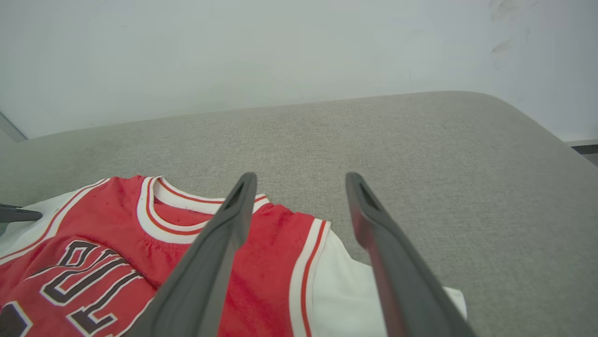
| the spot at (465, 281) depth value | 171 mm |
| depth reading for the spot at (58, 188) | 305 mm |
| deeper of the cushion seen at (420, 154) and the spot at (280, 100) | the spot at (280, 100) |
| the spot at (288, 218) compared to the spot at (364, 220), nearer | the spot at (364, 220) |
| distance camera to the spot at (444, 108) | 359 mm |
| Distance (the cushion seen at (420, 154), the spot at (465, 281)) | 149 mm |
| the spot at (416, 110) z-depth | 361 mm |
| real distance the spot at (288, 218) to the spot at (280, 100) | 441 mm |
